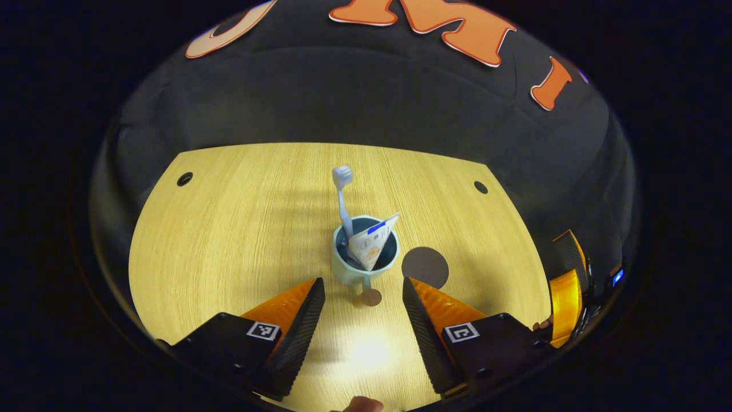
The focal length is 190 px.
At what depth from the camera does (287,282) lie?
0.296 metres

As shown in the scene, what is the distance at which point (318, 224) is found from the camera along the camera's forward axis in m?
0.389

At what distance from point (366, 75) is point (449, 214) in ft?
1.583

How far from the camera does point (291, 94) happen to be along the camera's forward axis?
0.351 meters

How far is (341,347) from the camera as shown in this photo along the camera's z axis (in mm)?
237

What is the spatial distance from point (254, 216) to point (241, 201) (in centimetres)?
6.9

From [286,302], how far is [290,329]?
31 millimetres

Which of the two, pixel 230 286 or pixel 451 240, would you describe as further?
pixel 451 240

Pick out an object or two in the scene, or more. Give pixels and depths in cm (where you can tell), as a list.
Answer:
- toothbrush (345,220)
- round dark coaster (425,267): 37.1 cm
- pale blue cup (347,271)
- wooden table (241,218): 35.2 cm

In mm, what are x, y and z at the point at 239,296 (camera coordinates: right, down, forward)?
(-240, 185, 251)

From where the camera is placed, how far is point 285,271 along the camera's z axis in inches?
12.16

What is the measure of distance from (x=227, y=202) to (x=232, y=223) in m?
0.077

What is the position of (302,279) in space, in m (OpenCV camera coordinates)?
(-0.118, 0.147, 0.307)

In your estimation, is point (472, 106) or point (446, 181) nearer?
point (472, 106)

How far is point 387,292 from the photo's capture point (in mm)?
323

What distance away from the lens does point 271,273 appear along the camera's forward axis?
298 mm

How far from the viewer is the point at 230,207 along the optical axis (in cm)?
36.0

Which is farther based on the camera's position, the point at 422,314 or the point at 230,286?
the point at 230,286
